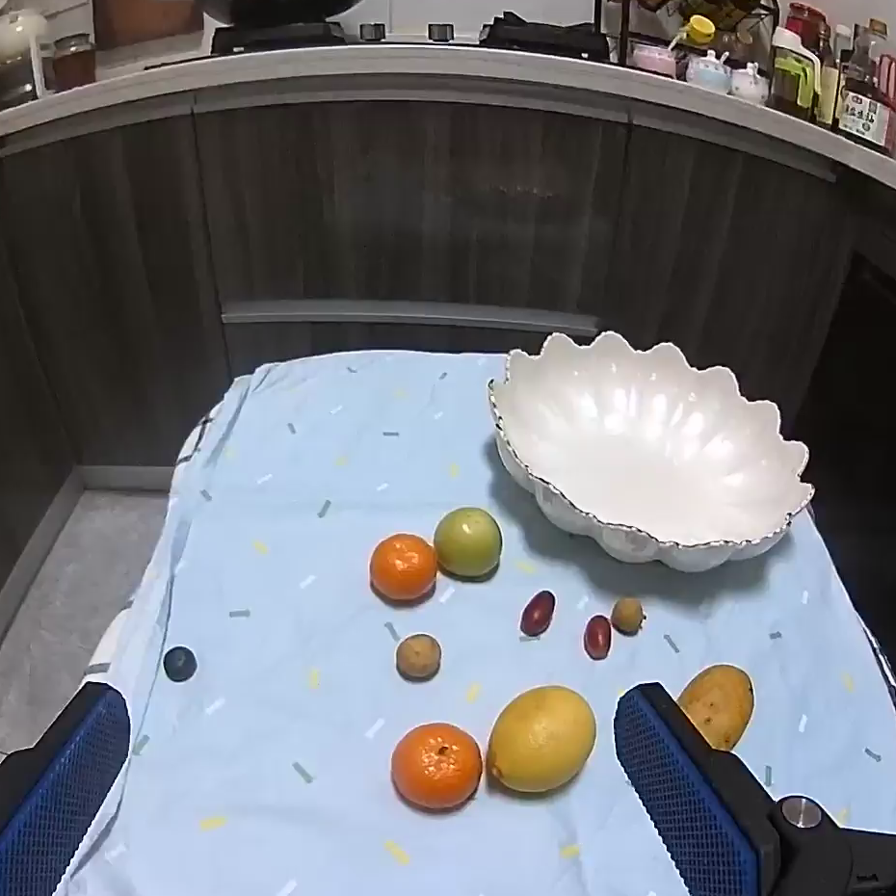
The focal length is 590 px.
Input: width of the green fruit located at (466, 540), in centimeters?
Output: 4.6 cm
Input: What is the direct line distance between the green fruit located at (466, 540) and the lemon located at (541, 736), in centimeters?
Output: 15.2 cm
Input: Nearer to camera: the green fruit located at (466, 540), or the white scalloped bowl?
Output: The green fruit
